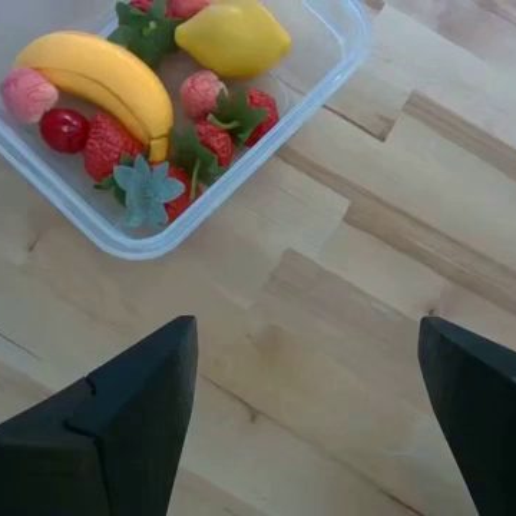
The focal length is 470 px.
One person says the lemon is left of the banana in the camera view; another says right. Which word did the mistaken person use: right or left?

left

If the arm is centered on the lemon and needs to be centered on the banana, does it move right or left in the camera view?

left

